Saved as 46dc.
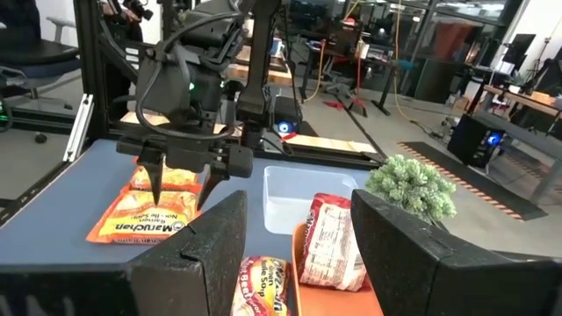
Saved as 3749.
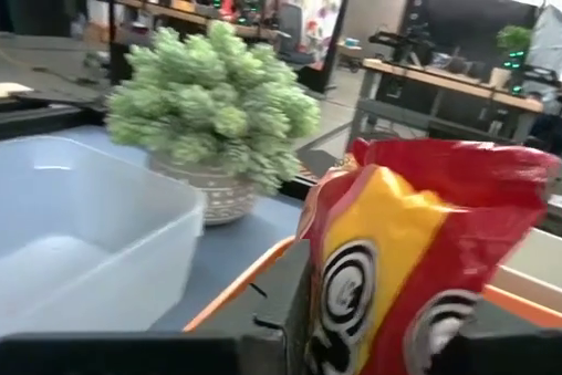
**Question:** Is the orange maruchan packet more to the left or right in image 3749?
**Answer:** Right.

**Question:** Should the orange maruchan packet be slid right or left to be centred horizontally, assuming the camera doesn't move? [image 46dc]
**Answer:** Right.

